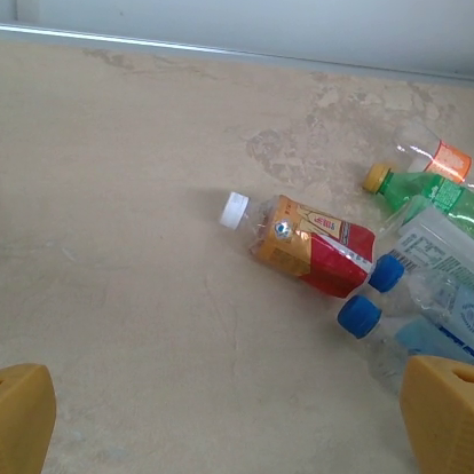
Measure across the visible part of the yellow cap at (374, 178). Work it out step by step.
Physical span ≈ 3.3 cm
Edges: (367, 191), (383, 164)
Span in the image = sqrt((383 - 367)^2 + (191 - 164)^2) = 31 px
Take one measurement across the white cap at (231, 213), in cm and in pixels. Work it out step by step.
Physical span ≈ 2.9 cm
Edges: (226, 227), (240, 195)
Span in the image = sqrt((240 - 226)^2 + (227 - 195)^2) = 35 px
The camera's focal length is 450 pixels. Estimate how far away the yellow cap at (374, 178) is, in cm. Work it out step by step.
Depth = focal length * physical span / span in the image = 450 * 3.3 / 31 = 47.9 cm
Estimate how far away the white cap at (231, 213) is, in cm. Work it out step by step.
Depth = focal length * physical span / span in the image = 450 * 2.9 / 35 = 37.3 cm
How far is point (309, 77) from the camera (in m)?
0.592
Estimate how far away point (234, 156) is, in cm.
46.5
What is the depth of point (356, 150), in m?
0.534
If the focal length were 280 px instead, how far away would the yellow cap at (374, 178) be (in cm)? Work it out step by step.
Depth = focal length * physical span / span in the image = 280 * 3.3 / 31 = 29.8 cm
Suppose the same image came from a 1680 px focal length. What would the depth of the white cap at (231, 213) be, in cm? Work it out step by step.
Depth = focal length * physical span / span in the image = 1680 * 2.9 / 35 = 139.2 cm
